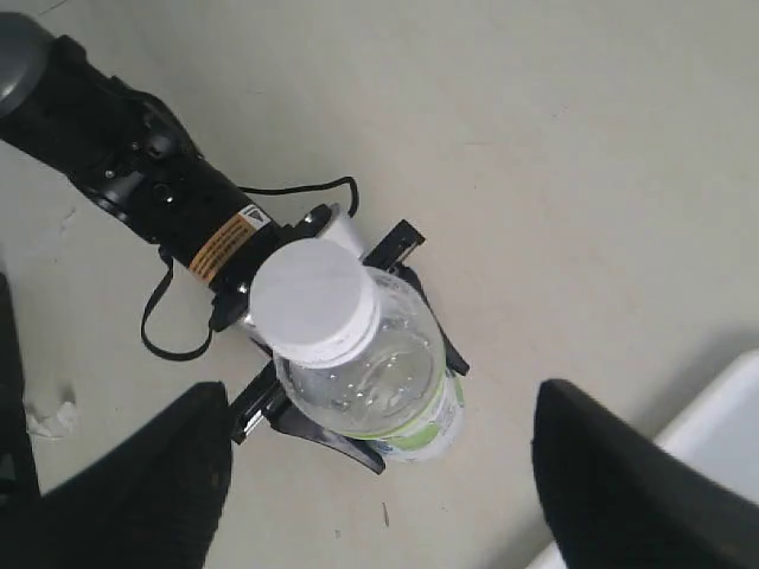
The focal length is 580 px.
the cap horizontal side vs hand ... left
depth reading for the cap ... 182 mm
